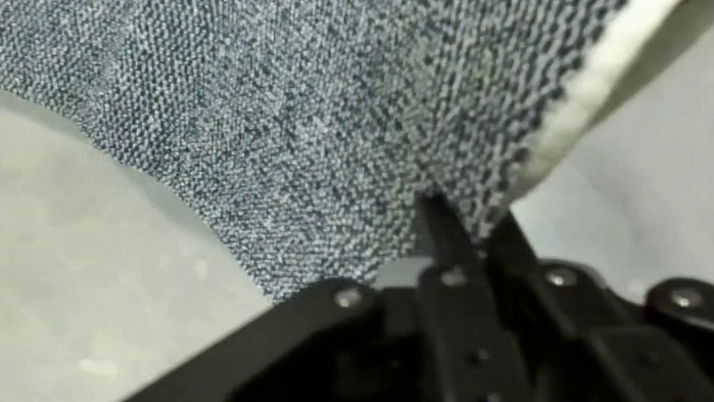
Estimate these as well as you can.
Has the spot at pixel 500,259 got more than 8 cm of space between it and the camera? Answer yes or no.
Yes
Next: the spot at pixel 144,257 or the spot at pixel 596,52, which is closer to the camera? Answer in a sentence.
Between the spot at pixel 596,52 and the spot at pixel 144,257, the nearer to the camera turns out to be the spot at pixel 596,52.
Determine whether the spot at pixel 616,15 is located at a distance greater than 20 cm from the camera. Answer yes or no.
No
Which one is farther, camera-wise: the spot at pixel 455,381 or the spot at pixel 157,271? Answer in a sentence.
Measured from the camera, the farther of the spot at pixel 455,381 and the spot at pixel 157,271 is the spot at pixel 157,271.
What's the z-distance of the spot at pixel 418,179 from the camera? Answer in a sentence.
The spot at pixel 418,179 lies at roughly 16.8 cm from the camera.
